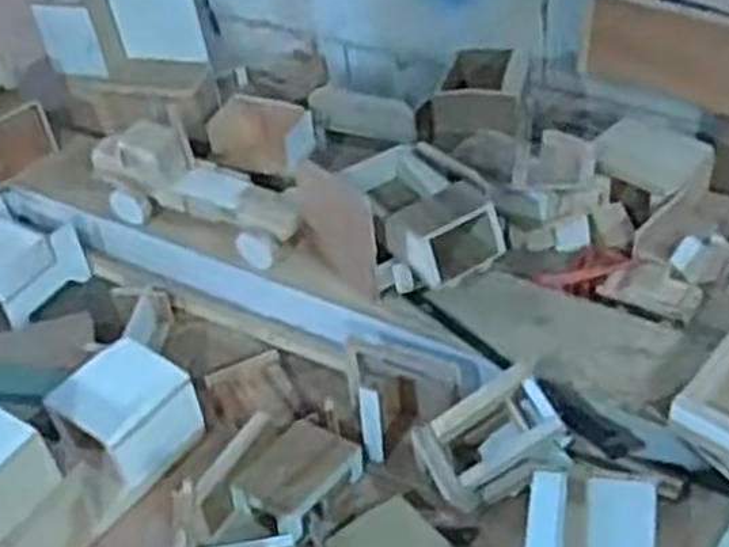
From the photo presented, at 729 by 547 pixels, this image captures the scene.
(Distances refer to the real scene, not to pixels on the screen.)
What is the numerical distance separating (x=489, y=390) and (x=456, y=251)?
14.7 centimetres

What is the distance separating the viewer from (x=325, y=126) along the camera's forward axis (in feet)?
4.422

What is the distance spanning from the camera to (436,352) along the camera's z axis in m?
0.998

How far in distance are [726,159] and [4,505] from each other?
991 millimetres

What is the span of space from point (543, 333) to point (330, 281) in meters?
0.238

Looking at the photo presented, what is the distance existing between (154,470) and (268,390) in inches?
6.18

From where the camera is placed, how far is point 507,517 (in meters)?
0.899

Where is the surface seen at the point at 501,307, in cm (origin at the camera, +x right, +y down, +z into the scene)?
(14.1, 3.7, 102.7)

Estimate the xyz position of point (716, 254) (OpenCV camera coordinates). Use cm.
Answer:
(37.7, -1.8, 107.1)

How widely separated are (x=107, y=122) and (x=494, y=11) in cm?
56.4

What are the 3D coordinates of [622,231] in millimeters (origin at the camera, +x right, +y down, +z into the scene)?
(303, -46, 1182)

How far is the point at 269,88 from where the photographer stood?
1404mm

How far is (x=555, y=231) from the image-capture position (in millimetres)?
1163

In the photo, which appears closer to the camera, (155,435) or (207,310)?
(155,435)

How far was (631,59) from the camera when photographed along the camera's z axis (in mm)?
1163

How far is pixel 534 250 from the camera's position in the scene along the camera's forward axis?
1.158 m

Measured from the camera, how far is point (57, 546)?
34.71 inches

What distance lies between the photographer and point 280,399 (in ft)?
3.428

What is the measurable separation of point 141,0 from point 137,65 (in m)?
0.079

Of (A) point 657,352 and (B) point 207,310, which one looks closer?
(A) point 657,352
